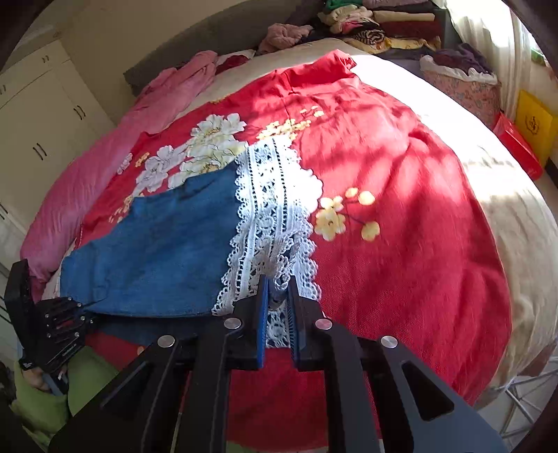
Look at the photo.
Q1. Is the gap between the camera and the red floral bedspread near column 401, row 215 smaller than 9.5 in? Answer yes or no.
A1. Yes

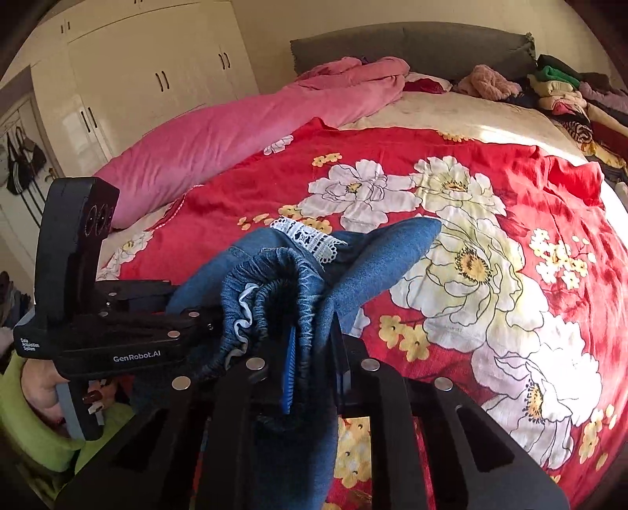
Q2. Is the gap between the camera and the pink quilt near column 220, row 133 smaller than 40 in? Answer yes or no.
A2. Yes

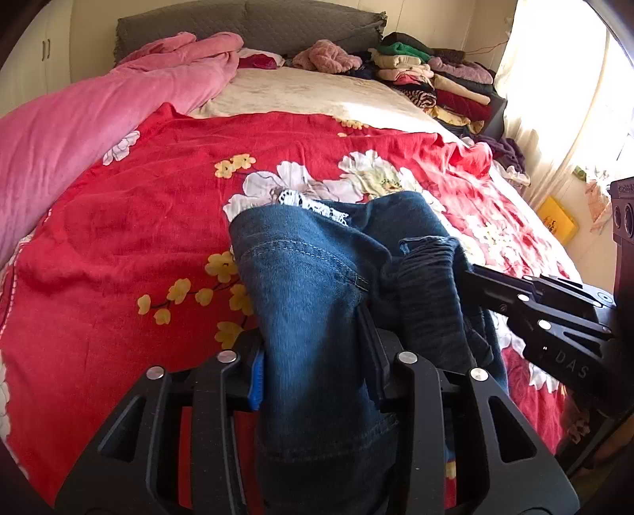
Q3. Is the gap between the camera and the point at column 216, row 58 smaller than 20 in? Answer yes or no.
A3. No

